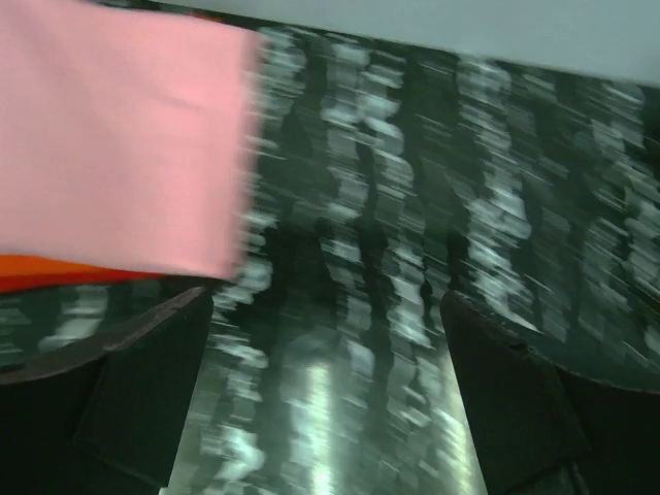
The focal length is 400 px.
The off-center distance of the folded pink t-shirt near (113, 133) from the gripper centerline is 167 mm to the left.
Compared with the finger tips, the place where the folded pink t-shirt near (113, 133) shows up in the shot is higher.
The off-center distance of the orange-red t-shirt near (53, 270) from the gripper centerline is 197 mm to the left.
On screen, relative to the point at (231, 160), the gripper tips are lower.
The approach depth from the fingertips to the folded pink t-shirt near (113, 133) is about 185 mm.
